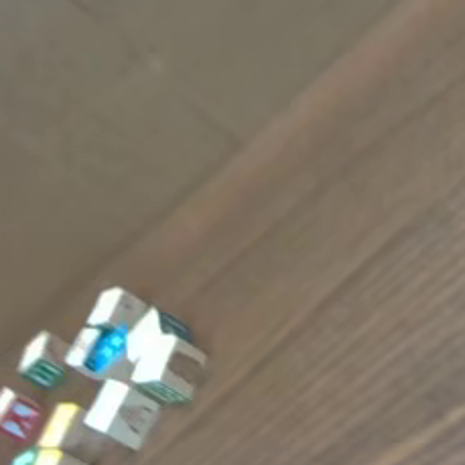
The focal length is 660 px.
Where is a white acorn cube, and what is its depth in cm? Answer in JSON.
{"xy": [120, 419], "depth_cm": 41.0}
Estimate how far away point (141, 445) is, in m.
0.415
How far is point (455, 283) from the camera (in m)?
0.311
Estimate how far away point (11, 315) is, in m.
0.726
